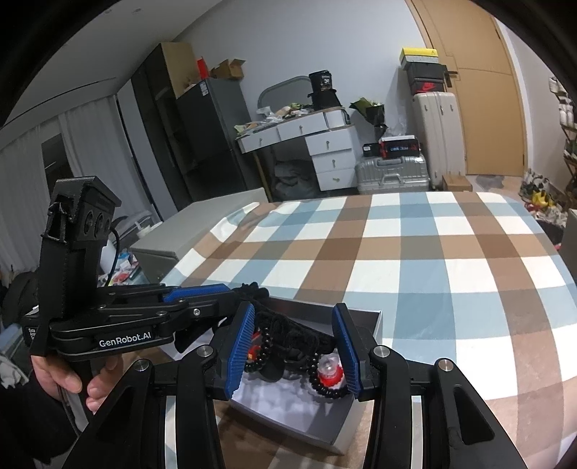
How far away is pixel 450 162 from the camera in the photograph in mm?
1152

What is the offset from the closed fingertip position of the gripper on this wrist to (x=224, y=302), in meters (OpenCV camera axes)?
(-0.054, 0.003, 0.030)

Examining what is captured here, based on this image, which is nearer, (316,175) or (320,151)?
(320,151)

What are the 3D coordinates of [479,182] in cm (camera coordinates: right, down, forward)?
(155.2, -57.3, 132.0)

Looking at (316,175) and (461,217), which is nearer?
(461,217)

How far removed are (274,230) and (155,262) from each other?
36.0 centimetres

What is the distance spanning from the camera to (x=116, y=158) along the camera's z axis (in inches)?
87.93

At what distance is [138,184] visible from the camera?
2609mm

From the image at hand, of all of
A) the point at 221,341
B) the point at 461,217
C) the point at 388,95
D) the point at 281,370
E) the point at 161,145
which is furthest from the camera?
the point at 161,145

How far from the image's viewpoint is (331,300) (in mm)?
257

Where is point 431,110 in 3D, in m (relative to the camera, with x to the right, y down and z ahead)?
(0.882, -0.900, 1.020)

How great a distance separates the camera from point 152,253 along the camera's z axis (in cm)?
52.5

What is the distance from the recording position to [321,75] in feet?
4.037

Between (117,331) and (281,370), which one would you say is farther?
(281,370)

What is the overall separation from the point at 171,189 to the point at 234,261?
105.94 inches

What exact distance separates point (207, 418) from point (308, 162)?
2.074m

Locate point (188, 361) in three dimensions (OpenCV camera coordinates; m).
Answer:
(-0.039, 0.041, 0.068)

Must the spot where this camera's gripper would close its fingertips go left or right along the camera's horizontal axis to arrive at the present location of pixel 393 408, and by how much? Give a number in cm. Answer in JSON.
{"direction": "right", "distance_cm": 2.8}

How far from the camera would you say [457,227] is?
11.45 inches

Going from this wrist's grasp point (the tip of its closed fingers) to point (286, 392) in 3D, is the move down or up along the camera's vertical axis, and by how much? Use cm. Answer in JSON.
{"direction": "down", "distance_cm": 8.9}

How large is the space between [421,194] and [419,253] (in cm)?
22.7

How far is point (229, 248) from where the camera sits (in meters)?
0.466

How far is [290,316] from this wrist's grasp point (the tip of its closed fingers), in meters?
0.068

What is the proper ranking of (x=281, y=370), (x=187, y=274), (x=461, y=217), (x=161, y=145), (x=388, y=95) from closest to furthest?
(x=281, y=370)
(x=461, y=217)
(x=187, y=274)
(x=388, y=95)
(x=161, y=145)

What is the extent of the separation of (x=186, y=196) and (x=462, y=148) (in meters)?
2.845

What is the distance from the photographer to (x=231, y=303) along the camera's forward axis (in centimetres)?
16.4

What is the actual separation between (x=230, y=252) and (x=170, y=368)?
1.290 feet
